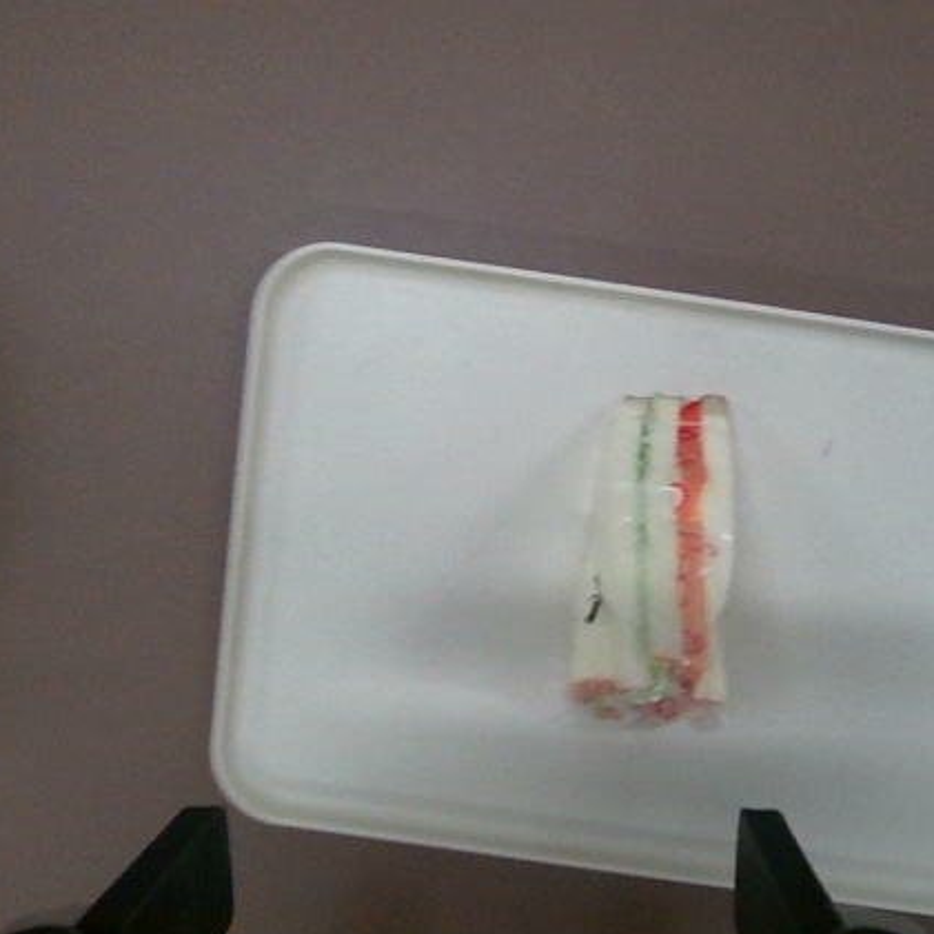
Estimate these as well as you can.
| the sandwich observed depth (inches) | 15 |
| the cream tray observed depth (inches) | 15 |
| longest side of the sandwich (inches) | 6 |
